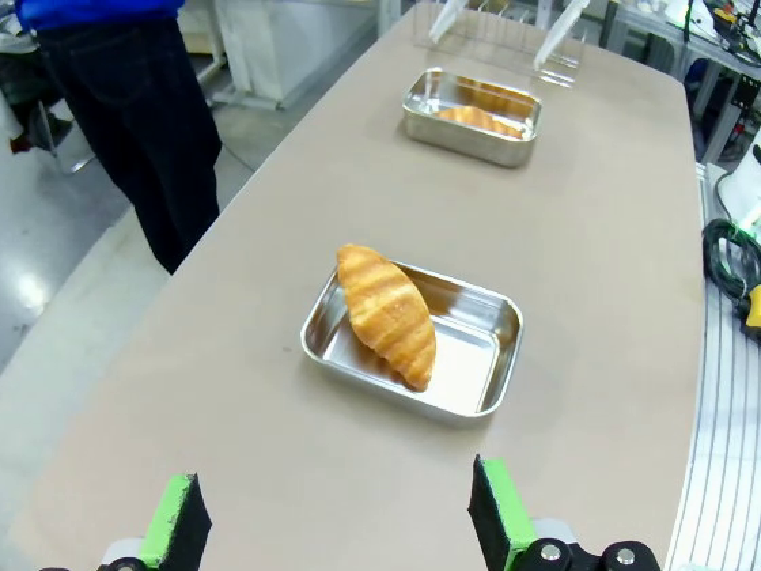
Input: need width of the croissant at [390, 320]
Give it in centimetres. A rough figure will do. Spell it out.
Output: seven centimetres
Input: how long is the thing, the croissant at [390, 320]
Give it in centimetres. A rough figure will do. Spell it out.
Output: twelve centimetres
